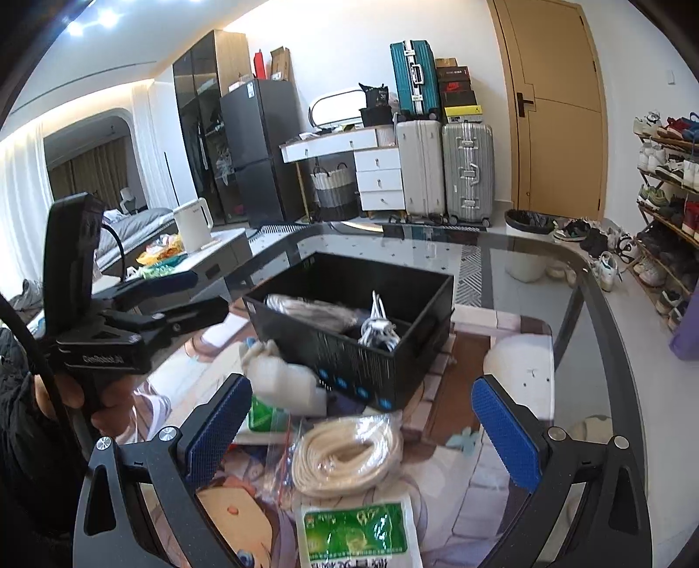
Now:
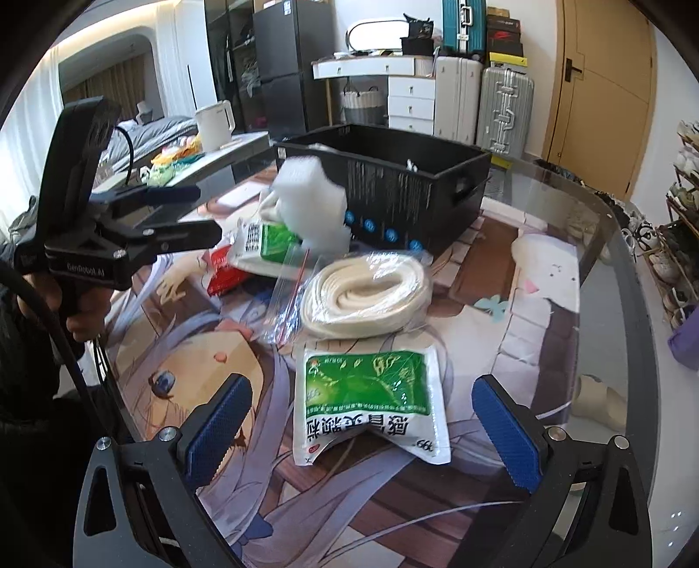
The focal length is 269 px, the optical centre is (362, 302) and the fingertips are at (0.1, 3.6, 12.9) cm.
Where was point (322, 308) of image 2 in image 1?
[310, 475]
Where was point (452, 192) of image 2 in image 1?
[413, 346]
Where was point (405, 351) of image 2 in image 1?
[383, 504]
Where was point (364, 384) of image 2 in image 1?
[351, 535]
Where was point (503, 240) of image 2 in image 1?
[475, 358]
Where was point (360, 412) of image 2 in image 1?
[349, 558]
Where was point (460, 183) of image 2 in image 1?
[421, 330]
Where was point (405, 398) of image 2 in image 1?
[384, 543]
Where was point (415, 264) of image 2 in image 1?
[384, 427]
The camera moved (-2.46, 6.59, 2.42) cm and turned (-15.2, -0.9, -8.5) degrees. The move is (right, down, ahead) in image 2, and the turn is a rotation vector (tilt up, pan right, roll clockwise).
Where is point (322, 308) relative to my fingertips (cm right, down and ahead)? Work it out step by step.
Match in image 1: (310, 475)
Lens distortion: too large to triangulate
Depth ≈ 16.0 cm
Right of the camera = (x − centre x) × depth / focal length = (322 − 362) × 16.0 / 269 = -2.4 cm
Down from the camera = (y − centre y) × depth / focal length = (308 − 302) × 16.0 / 269 = 0.4 cm
Offset = (right, down, depth) − fingertips = (-2.4, 0.4, 16.0) − (0.1, 3.6, 12.9) = (-2.5, -3.2, 3.1) cm
Between the fingers? no
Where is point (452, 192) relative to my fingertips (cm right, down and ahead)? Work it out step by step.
Match in image 1: (413, 346)
Lens distortion: too large to triangulate
Depth ≈ 17.2 cm
Right of the camera ≈ 6.4 cm
Down from the camera ≈ -7.8 cm
Offset = (right, down, depth) − fingertips = (6.4, -7.8, 17.2) − (0.1, 3.6, 12.9) = (6.3, -11.4, 4.3) cm
Between the fingers? no
